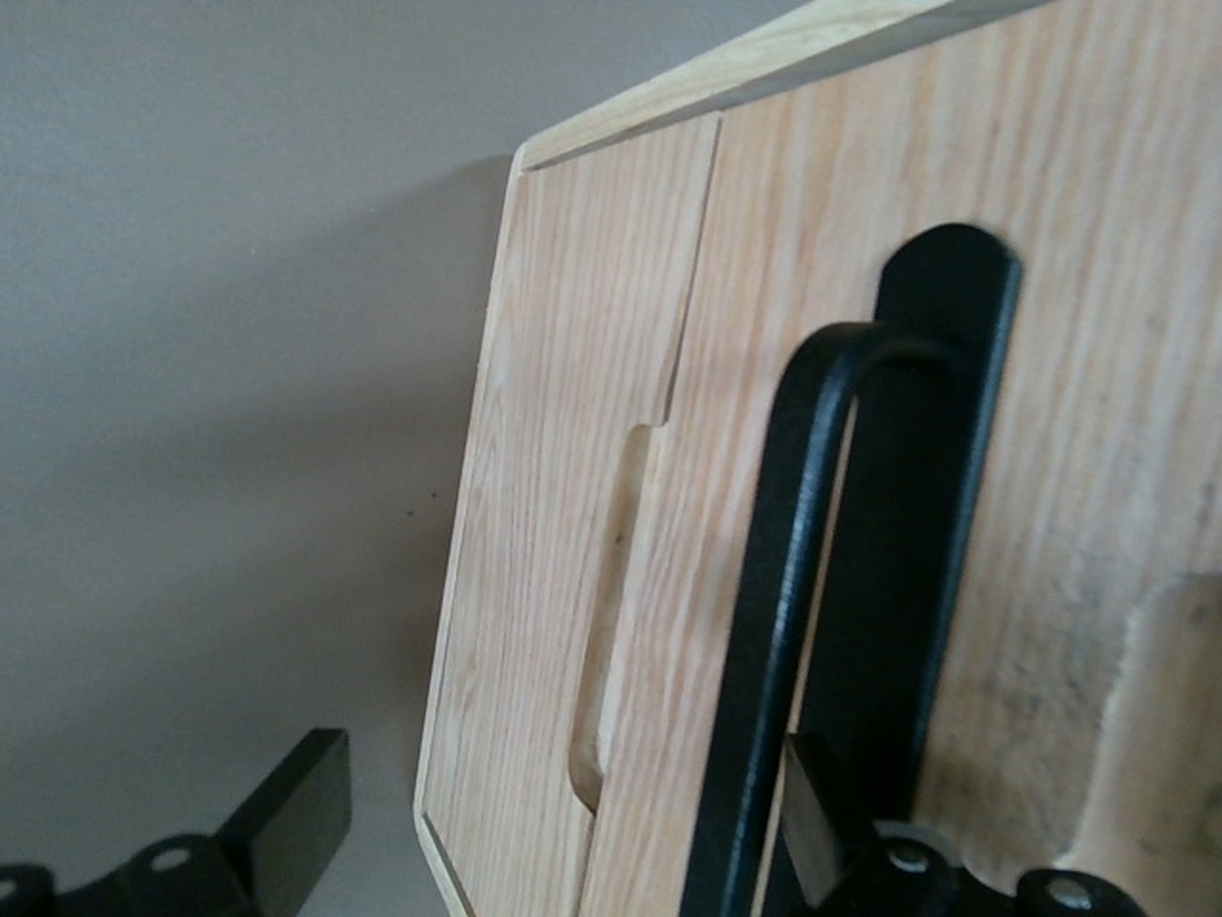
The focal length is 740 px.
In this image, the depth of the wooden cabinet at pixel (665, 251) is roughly 22.6 centimeters.
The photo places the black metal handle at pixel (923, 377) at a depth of 13.9 centimeters.
